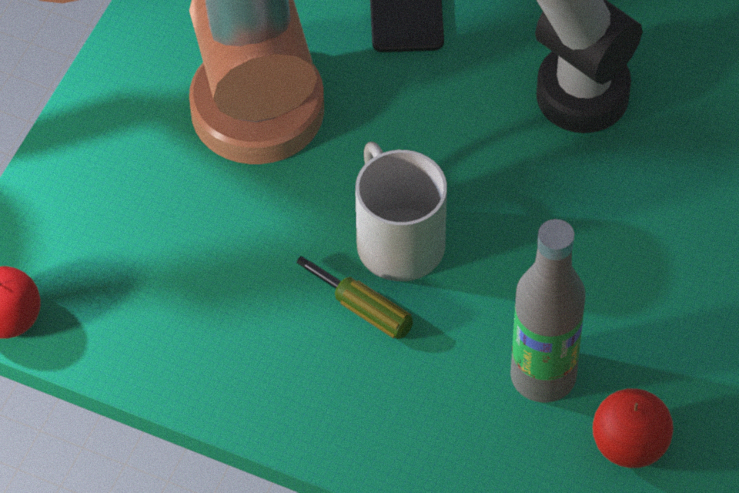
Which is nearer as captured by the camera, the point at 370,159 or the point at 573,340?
the point at 573,340

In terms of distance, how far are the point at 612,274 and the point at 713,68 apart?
26.3cm

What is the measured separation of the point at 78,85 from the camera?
8.544 ft

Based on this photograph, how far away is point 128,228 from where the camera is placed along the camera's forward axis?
2512mm

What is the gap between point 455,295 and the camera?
2.468m

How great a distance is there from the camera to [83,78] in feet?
8.559

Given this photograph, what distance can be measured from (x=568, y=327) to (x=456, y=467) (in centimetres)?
17.1

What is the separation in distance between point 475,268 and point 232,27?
32.1 cm

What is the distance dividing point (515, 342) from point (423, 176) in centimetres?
19.9

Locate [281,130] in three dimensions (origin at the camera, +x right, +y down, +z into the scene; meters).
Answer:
(-0.084, -0.110, 2.530)

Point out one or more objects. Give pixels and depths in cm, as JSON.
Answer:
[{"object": "bottle", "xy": [548, 318], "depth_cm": 228.6}, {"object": "screwdriver", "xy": [365, 302], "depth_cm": 243.5}]

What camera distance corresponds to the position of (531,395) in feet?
7.872

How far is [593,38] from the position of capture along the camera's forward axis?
245.3 centimetres

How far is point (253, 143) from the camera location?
2.523m

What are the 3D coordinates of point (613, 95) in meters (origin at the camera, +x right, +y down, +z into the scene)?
(0.234, -0.144, 2.548)

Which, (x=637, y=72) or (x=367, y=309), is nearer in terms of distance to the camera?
(x=367, y=309)

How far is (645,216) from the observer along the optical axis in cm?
251.4
